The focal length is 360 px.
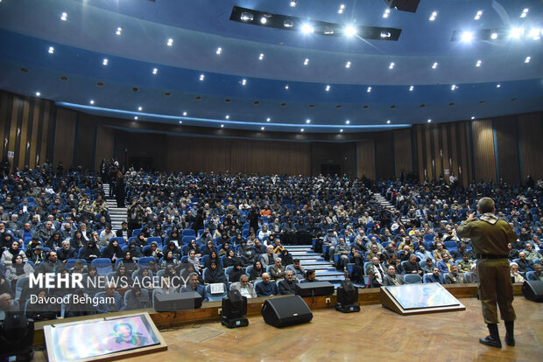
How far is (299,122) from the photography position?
16.6 meters

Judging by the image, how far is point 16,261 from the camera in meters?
4.98

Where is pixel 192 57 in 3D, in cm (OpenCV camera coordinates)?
(-236, -368, 1064)

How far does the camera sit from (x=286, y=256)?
22.8 feet

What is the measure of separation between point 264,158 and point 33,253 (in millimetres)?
14474

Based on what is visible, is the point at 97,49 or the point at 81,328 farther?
the point at 97,49

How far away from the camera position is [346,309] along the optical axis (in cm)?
331

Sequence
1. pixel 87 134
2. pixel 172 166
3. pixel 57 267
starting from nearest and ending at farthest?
pixel 57 267 < pixel 87 134 < pixel 172 166

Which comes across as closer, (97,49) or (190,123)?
(97,49)

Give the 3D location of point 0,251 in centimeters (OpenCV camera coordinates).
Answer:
(-406, 105, 536)

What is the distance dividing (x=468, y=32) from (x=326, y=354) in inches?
400

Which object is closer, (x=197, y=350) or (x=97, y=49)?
(x=197, y=350)

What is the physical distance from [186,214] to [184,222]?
494mm

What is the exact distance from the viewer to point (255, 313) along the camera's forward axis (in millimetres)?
3186

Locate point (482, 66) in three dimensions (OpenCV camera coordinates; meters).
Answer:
(6.60, -3.61, 11.22)

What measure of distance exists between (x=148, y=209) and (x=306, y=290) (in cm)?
650

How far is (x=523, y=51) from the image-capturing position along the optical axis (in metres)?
10.4

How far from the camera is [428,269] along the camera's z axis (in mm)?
6270

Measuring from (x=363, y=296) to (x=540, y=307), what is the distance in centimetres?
166

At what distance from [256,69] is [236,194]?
411 cm

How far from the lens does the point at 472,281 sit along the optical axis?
218 inches

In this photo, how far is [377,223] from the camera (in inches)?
389

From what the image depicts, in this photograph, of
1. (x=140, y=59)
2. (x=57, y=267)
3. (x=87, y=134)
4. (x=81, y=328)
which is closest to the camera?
(x=81, y=328)
